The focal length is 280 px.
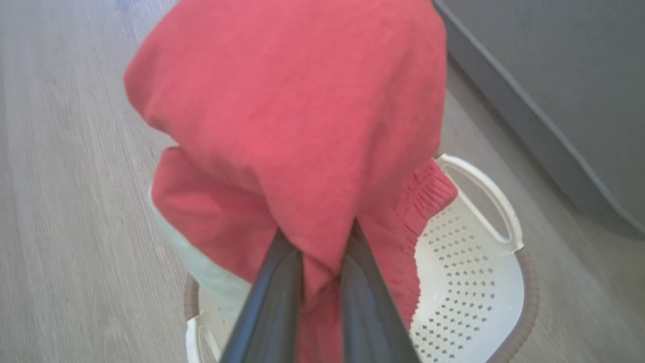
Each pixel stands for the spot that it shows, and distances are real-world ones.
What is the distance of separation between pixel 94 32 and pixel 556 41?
786mm

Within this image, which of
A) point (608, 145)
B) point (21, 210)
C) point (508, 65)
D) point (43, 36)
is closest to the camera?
point (608, 145)

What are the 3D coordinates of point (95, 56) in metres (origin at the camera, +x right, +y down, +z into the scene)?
(-0.444, -0.243, 0.522)

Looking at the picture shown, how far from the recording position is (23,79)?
0.500 metres

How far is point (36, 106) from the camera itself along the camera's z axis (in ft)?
1.578

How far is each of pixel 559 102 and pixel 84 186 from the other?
0.675 m

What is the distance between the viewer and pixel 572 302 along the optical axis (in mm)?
397

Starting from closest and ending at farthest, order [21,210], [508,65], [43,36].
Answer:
[508,65]
[21,210]
[43,36]

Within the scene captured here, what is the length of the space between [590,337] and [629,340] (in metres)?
0.063

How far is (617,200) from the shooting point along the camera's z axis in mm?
304

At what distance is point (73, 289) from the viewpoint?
39.0cm

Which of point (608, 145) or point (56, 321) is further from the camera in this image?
point (56, 321)

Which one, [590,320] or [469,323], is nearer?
[469,323]

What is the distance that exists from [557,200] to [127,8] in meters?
0.909

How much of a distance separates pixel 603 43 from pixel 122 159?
2.120ft

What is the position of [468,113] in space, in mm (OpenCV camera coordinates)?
(263, -122, 491)

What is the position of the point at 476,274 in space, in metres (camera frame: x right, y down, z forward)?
(0.174, 0.106, 0.318)

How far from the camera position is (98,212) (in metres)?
0.425

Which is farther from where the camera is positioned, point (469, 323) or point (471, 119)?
point (471, 119)

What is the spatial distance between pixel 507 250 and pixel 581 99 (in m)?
0.191

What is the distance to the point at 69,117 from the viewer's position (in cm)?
47.6

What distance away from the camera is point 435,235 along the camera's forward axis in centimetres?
37.0

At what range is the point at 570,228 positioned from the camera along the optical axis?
43.0cm
